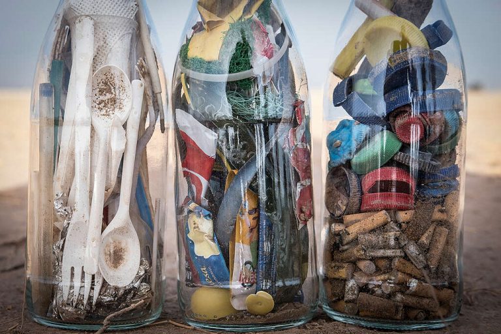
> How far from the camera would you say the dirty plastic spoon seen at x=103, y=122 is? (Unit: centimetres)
48.7 cm
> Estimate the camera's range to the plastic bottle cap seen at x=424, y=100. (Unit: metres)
0.496 m
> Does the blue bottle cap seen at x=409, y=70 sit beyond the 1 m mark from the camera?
No
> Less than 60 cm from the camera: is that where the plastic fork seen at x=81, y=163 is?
Yes
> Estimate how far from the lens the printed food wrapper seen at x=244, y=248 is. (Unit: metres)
0.484 m
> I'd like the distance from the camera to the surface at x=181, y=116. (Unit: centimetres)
50.4 cm
